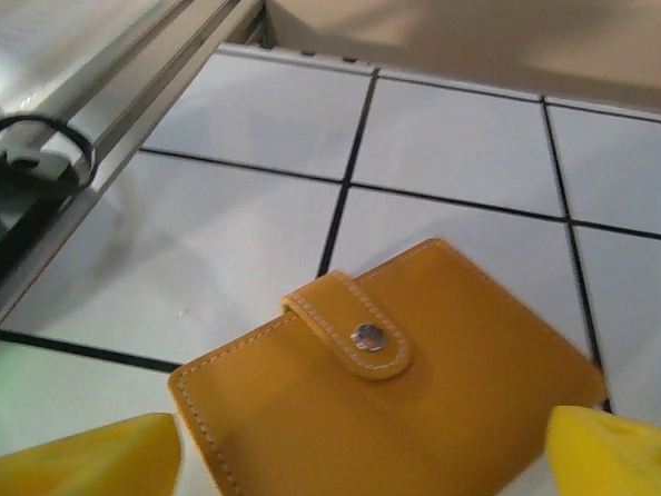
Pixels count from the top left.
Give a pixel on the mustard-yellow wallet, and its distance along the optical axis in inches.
464,379, 4.9 in
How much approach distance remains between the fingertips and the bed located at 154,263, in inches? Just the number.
not found
